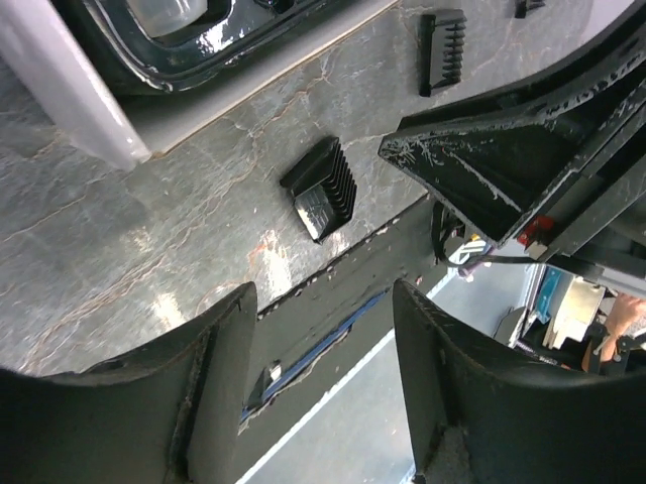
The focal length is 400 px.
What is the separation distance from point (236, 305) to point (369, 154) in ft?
0.537

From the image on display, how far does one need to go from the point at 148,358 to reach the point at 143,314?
0.339ft

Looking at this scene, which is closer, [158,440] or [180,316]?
[158,440]

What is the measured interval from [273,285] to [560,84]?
0.175m

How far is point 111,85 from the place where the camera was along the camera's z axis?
0.293 ft

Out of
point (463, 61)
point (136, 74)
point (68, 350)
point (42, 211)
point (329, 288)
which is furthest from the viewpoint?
point (463, 61)

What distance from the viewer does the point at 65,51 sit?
0.239 feet

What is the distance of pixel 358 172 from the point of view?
0.826 feet

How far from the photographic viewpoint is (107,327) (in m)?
0.163

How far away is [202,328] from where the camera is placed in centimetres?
10.0

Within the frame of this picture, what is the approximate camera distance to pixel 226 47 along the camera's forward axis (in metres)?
0.101

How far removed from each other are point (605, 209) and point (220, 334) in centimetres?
15.2

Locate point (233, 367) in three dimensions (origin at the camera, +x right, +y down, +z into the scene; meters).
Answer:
(-0.027, 0.036, 0.113)

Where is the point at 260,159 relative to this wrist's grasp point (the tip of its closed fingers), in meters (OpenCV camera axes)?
(-0.031, -0.059, 0.042)

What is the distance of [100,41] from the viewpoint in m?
0.081

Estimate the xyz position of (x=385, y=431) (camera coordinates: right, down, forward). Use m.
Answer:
(0.066, 0.218, 0.457)

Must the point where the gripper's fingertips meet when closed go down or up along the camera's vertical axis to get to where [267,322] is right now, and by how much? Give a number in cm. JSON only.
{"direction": "down", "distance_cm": 2.9}

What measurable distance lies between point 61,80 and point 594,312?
3.381 feet

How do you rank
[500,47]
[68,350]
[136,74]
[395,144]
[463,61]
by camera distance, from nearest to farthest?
[136,74], [68,350], [395,144], [463,61], [500,47]

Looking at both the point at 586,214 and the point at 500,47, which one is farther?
the point at 500,47

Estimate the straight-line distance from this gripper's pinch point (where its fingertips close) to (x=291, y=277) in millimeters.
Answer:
93

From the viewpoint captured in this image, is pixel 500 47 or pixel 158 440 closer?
pixel 158 440

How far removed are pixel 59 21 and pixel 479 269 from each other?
50.5cm

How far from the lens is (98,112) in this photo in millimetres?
81

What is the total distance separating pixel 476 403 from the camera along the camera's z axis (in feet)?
0.221

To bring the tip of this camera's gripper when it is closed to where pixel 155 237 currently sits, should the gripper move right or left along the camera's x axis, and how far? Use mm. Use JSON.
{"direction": "left", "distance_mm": 71}

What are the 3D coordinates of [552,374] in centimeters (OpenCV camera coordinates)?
(3.9, 2.3, 6.8)
